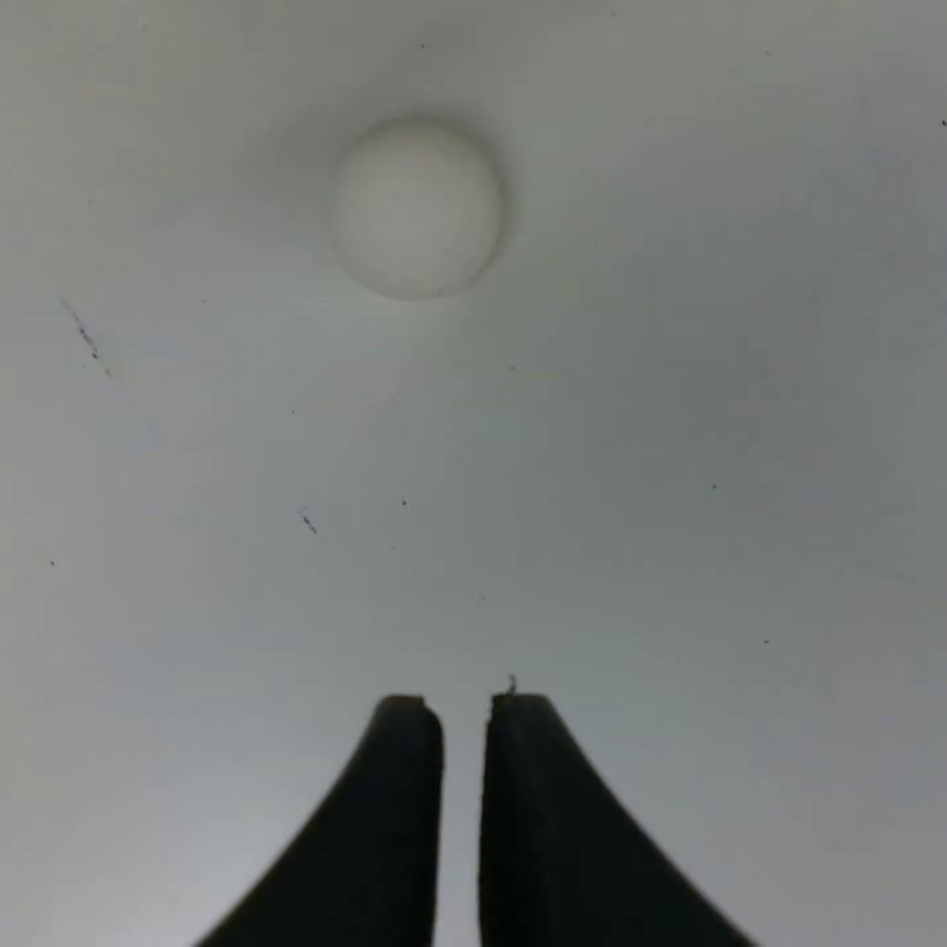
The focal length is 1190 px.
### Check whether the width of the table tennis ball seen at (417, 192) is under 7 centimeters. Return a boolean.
True

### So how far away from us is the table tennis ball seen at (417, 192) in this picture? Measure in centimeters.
28.5 centimeters.

